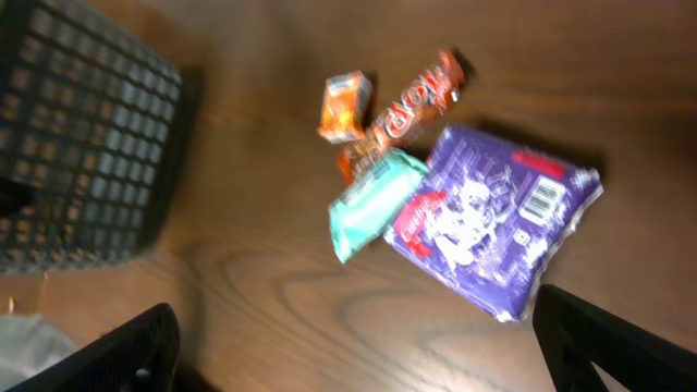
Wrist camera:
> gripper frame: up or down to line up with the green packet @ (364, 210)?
Down.
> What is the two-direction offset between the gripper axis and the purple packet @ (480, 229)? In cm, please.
10.3 cm right, 6.6 cm down.
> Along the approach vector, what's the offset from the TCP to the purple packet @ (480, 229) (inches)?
6.5 in.
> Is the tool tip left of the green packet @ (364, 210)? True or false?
True.
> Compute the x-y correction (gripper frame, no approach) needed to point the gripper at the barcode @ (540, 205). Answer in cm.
13.9 cm right, 4.0 cm down.
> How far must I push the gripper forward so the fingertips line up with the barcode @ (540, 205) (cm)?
15.5 cm.
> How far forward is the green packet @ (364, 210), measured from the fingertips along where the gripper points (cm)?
23.9 cm.
